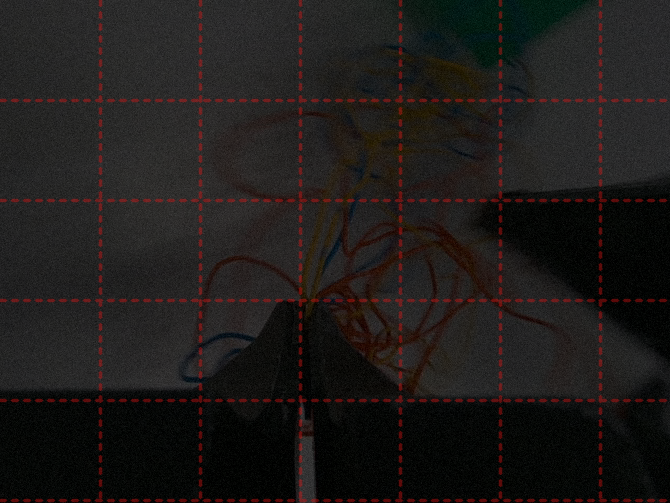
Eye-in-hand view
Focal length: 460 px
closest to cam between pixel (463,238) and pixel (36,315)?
pixel (36,315)
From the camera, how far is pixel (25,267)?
16.9cm
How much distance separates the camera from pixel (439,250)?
28.9cm
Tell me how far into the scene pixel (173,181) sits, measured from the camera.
19.6cm
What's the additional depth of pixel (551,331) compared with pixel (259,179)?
14.9cm
